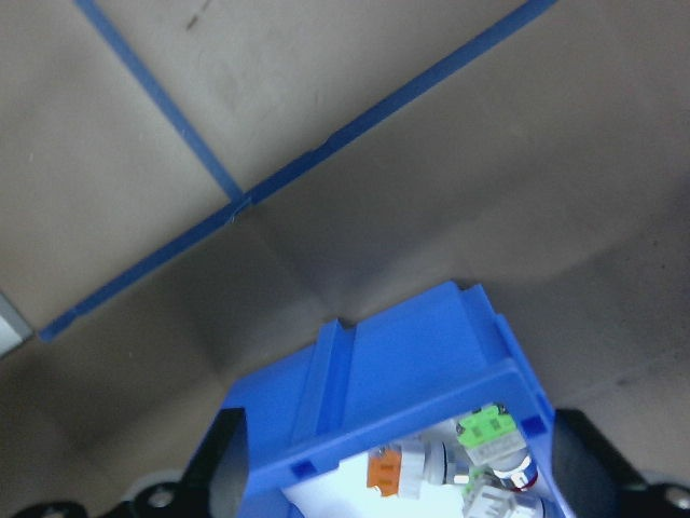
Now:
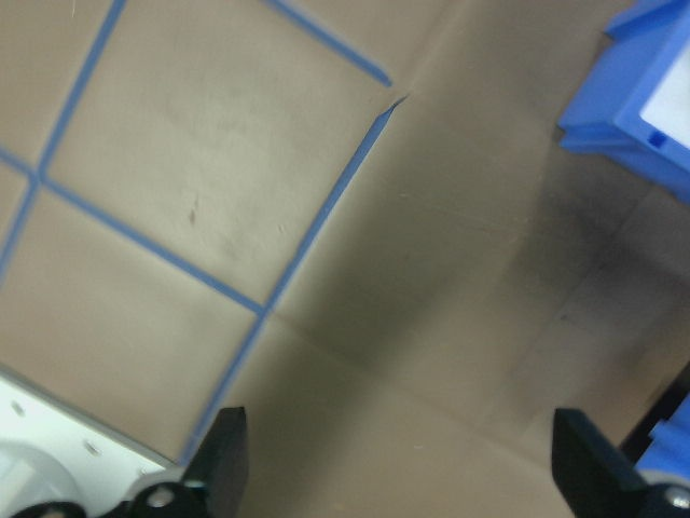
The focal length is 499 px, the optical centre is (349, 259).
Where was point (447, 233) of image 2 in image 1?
[531, 225]
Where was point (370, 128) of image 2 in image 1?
[492, 28]
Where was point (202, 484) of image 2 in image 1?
on the gripper
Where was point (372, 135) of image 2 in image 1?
[491, 40]
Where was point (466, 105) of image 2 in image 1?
[645, 49]
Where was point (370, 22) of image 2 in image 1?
out of view
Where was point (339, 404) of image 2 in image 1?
hidden
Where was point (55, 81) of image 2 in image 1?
out of view
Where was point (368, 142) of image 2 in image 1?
[480, 49]
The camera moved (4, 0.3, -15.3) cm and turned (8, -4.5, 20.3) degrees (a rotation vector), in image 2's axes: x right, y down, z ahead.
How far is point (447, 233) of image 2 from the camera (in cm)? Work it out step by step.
In image 1: (531, 225)
Lens distortion: small
Corrected for the turn = (531, 225) rotated by (-8, 4.5, -20.3) degrees = (563, 224)
Shift in x = 563 - 447 = 116 px
Pixels from centre = 563 - 349 = 214 px
Depth = (focal length * move right - pixels from centre * move ahead) / shift = (499 * 4 - 214 * (-15.3)) / 116 = (1996 - (-3274.2)) / 116 = 5270.2 / 116 = 45.4 cm
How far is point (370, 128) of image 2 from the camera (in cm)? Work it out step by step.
In image 1: (492, 28)
Lens distortion: small
Corrected for the turn = (492, 28) rotated by (-8, 4.5, -20.3) degrees = (450, 64)
Shift in x = 450 - 370 = 80 px
Pixels from centre = 450 - 349 = 101 px
Depth = (focal length * move right - pixels from centre * move ahead) / shift = (499 * 4 - 101 * (-15.3)) / 80 = (1996 - (-1545.3)) / 80 = 3541.3 / 80 = 44.3 cm
